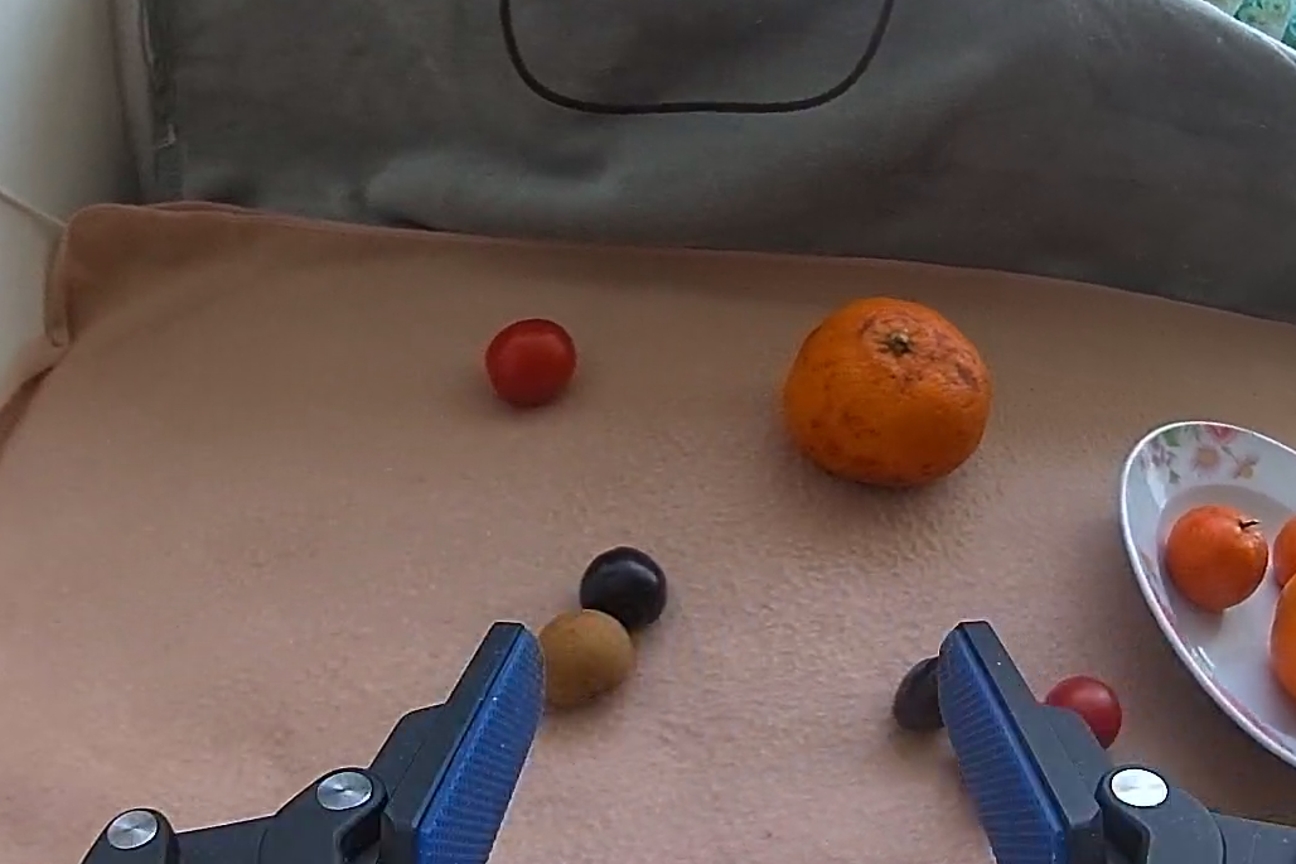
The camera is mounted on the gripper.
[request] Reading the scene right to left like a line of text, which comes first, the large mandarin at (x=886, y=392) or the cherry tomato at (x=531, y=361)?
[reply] the large mandarin
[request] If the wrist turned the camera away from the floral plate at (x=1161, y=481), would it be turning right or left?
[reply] left
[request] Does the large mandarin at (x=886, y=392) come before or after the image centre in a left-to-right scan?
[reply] after
